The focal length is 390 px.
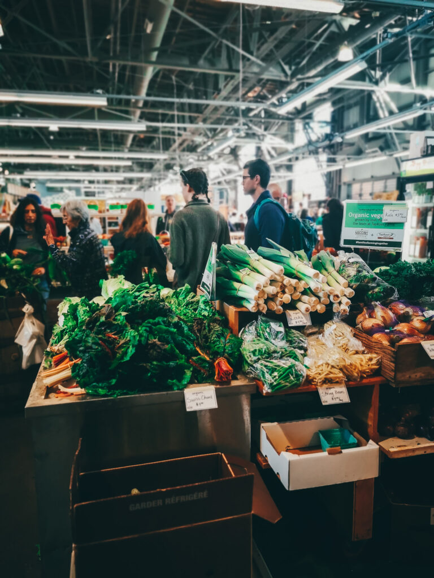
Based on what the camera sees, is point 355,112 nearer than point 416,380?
No

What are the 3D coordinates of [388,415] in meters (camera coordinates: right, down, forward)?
(0.92, 0.67, 2.09)

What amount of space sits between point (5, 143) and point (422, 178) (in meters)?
14.5

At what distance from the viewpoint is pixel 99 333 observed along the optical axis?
1685 mm

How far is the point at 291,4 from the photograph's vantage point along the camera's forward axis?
3744mm

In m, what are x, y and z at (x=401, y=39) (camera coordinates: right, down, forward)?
(3.99, -5.39, 8.48)

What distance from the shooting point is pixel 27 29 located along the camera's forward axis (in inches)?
308

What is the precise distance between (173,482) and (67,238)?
18.6 feet

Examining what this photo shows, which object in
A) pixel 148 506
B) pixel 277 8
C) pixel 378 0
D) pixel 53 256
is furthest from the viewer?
pixel 277 8

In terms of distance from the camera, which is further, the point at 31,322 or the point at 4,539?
the point at 31,322

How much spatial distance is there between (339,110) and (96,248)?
44.0ft

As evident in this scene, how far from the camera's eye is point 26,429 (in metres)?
3.35

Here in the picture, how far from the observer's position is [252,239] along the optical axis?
2.99 metres

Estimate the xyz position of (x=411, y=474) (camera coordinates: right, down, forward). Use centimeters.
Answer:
(111, 106, 224)

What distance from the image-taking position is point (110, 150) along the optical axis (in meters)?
17.1

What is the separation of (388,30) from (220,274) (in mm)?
6253

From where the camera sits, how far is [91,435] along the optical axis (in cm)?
168

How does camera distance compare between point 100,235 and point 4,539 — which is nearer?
point 4,539

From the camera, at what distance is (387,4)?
464 cm

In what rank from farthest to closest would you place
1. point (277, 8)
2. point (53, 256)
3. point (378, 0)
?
1. point (277, 8)
2. point (378, 0)
3. point (53, 256)

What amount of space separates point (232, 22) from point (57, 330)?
24.6 feet

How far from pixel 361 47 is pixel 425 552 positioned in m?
11.0

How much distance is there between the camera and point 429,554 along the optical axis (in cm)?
202
